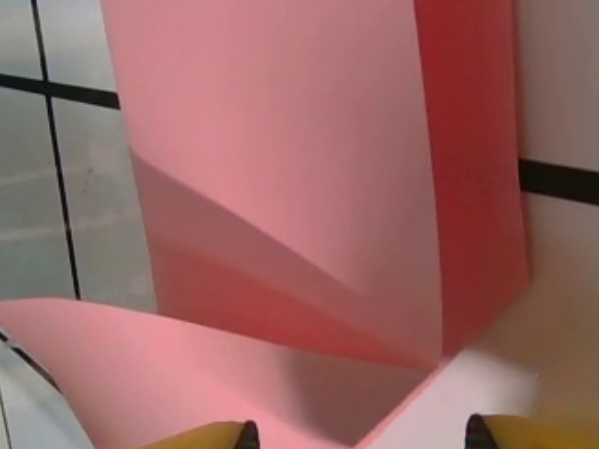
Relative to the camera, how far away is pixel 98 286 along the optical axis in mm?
198

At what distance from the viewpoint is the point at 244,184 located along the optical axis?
118 mm

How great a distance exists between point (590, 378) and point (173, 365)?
75 mm

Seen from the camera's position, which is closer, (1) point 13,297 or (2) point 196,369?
(2) point 196,369

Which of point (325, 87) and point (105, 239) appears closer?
point (325, 87)

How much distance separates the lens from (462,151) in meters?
0.088

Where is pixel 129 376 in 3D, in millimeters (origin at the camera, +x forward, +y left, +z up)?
(140, 32, -28)

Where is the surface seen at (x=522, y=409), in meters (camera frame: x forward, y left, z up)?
(0.095, -0.030, -0.024)

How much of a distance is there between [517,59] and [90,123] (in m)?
0.121

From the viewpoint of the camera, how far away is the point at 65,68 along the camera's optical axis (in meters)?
0.180

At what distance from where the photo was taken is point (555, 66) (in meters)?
0.079

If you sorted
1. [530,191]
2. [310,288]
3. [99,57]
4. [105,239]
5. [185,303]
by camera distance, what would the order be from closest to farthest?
[530,191] < [310,288] < [185,303] < [99,57] < [105,239]

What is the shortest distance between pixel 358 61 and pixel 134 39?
2.44 inches

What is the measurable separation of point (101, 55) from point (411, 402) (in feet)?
0.340

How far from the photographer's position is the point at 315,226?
4.19 inches

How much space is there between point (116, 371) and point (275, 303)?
0.134 feet

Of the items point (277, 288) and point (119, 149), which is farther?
point (119, 149)

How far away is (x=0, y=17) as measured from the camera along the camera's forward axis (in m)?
0.205

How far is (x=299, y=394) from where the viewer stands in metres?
0.121

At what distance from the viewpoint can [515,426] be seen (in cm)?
8.4

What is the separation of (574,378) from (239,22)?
0.069 meters

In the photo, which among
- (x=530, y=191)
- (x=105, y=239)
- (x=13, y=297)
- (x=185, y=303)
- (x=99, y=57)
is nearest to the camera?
(x=530, y=191)

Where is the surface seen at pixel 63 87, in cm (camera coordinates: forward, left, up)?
(18.4, 5.9, 3.5)
